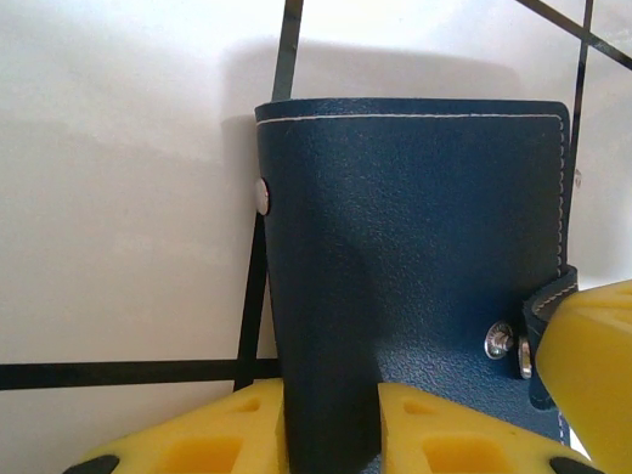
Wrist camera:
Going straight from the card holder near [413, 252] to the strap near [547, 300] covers 0.035 m.
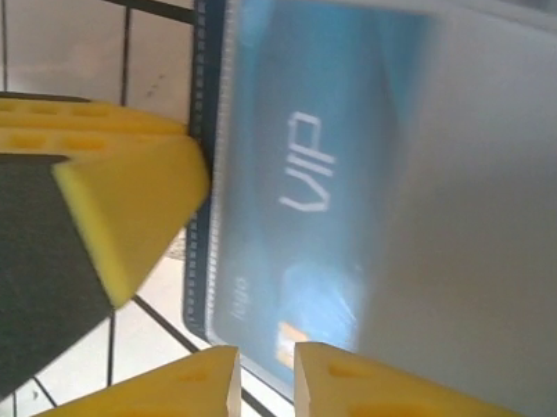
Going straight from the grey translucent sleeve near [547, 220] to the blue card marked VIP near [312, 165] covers 0.044 m.
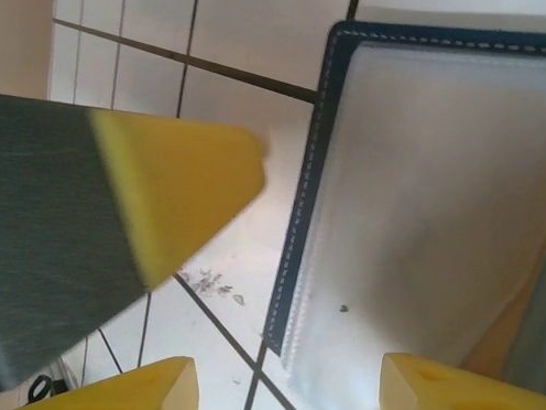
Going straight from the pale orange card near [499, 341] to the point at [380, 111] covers 0.057 m.
